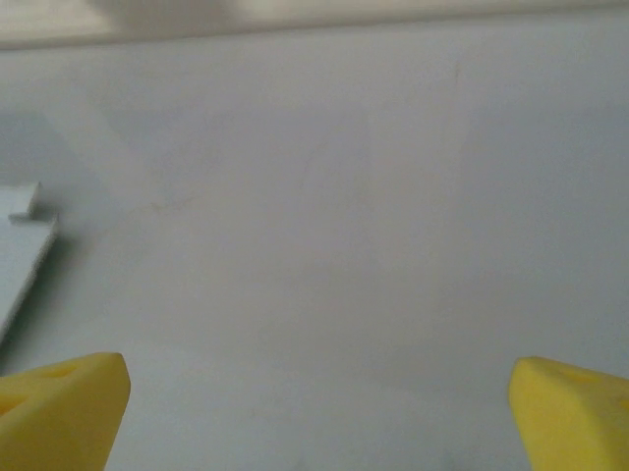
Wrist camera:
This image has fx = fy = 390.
Question: I'd like to know the distance between the spot at pixel x=461, y=62 and the spot at pixel x=602, y=85. In cm, please. Return JSON.
Answer: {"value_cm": 9.9}

Question: which is deeper the spot at pixel x=508, y=172 or the spot at pixel x=461, y=62
Return JSON.
Answer: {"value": "spot at pixel x=461, y=62"}

Question: what is distance of the spot at pixel x=64, y=230 to the camera
In cm, please. Return JSON.
Answer: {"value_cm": 28.2}

Question: Give me the depth of the spot at pixel x=602, y=85. In cm, please. Return JSON.
Answer: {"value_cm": 26.5}

Question: i need the depth for the spot at pixel x=601, y=455
In cm, please. Return JSON.
Answer: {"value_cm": 6.6}

Question: Determine whether the spot at pixel x=124, y=380 is positioned at a distance of less than 20 cm from the camera. Return JSON.
Answer: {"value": true}

Question: From the camera, how far is the spot at pixel x=593, y=52? In cm, please. Return JSON.
Answer: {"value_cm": 28.7}

